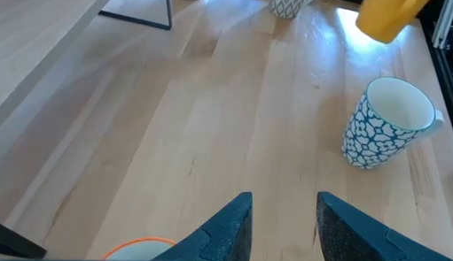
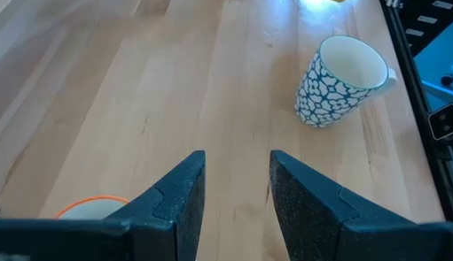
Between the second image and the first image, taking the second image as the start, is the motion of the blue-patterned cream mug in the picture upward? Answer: no
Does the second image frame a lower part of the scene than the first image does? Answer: yes
